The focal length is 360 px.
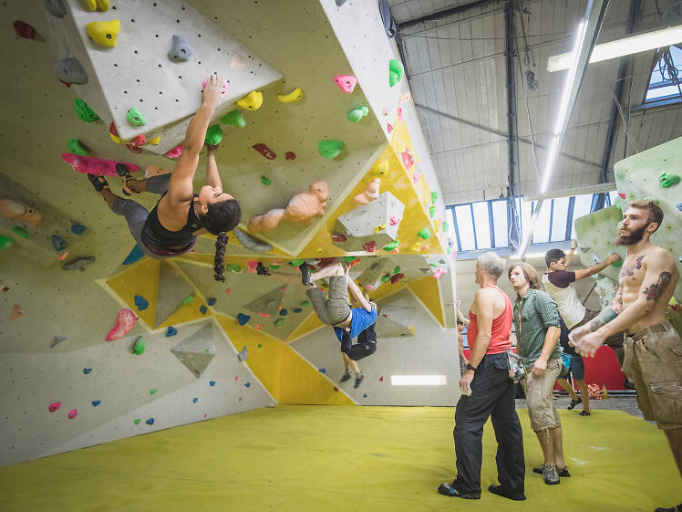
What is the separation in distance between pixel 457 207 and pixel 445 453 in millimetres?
8458

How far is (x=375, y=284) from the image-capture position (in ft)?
18.5

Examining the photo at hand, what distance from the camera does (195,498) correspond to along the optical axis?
6.82 feet

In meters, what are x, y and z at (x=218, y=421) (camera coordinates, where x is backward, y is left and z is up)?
(-4.85, 1.65, -2.22)

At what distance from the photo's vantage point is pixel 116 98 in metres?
1.54

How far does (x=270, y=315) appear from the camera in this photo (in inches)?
232

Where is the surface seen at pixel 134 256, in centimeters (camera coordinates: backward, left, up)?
(-360, 206, 0)

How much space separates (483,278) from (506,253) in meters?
8.85

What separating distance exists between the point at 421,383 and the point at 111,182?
554 cm

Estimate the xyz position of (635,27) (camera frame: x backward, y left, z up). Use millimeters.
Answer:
(-5610, -4575, 3534)

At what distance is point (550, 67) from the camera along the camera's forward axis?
3.29 metres

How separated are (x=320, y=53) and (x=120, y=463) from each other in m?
3.31

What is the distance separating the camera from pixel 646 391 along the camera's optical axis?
176 centimetres

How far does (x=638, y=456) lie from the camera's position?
8.56 ft

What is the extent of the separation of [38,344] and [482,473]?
368cm

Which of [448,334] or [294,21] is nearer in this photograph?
[294,21]

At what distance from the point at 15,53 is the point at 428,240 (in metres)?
4.05

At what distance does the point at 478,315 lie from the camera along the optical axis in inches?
84.3

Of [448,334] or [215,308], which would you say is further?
[448,334]

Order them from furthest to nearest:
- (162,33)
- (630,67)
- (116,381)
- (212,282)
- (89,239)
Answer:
(630,67), (212,282), (116,381), (89,239), (162,33)

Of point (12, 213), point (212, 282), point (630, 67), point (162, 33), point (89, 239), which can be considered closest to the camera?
point (162, 33)

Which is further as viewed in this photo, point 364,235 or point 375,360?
point 375,360

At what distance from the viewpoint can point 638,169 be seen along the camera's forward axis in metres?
3.35
